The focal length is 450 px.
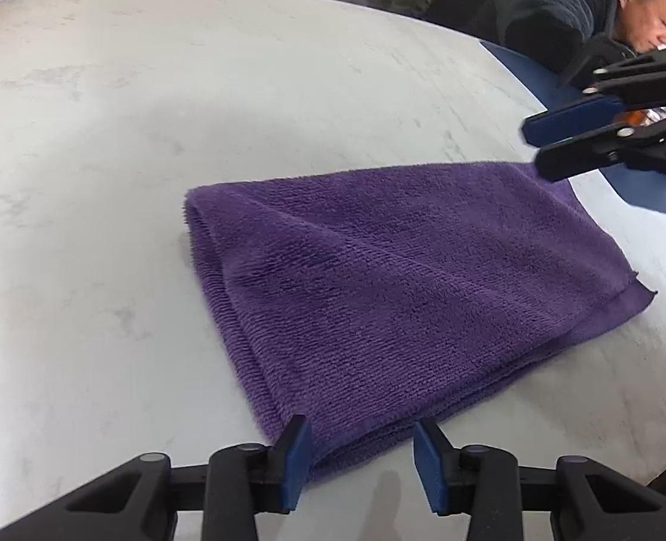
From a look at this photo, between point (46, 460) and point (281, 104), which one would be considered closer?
point (46, 460)

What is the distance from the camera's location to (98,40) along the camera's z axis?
33.2cm

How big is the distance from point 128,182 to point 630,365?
34.9 centimetres

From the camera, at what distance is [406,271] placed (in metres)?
0.216

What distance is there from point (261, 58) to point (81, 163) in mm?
204

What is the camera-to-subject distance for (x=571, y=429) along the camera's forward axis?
0.212 m

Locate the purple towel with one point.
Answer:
[389,297]

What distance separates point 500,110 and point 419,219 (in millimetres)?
298

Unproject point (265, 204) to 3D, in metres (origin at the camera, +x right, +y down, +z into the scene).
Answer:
(-0.031, -0.030, 0.202)

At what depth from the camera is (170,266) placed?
0.678ft

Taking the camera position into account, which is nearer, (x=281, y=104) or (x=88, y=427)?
(x=88, y=427)

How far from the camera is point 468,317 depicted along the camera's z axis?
0.713ft

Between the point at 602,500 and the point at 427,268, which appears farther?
the point at 427,268

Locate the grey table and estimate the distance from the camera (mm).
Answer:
(114,153), 245 mm

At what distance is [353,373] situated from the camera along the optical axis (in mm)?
180

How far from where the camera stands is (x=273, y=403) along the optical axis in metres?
0.171

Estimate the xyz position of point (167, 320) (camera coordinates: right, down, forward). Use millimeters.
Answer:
(-74, 21, 189)

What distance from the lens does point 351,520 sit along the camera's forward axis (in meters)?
0.155

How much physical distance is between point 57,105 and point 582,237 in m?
0.402
